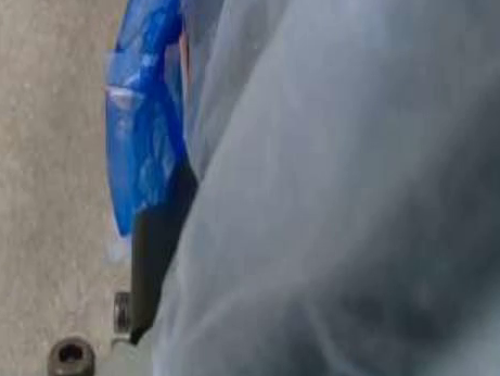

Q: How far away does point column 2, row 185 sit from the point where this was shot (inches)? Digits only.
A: 12.3
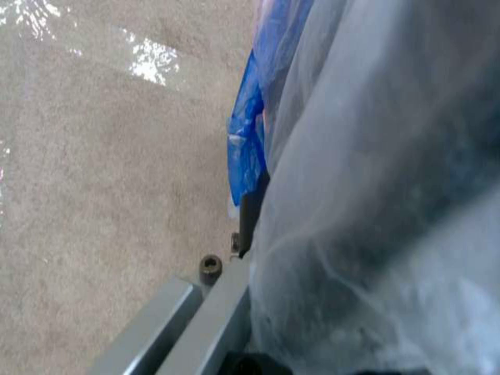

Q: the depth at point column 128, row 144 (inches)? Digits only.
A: 14.0
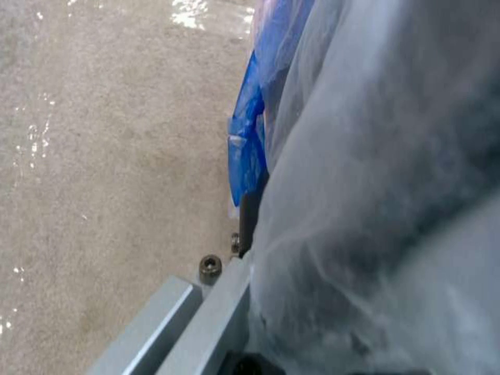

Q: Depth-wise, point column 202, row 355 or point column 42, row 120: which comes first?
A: point column 202, row 355
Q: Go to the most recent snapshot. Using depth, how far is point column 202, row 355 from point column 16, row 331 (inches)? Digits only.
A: 12.9
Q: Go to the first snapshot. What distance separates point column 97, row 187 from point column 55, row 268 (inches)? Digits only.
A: 1.9
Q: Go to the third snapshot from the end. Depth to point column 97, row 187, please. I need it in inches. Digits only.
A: 13.4
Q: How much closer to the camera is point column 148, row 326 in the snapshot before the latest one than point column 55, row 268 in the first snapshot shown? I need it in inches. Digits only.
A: 10.4
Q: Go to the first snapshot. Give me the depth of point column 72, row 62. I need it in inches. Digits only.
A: 12.7
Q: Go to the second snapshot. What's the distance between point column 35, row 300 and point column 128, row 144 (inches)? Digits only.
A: 8.1
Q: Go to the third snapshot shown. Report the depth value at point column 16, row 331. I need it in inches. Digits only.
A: 10.7
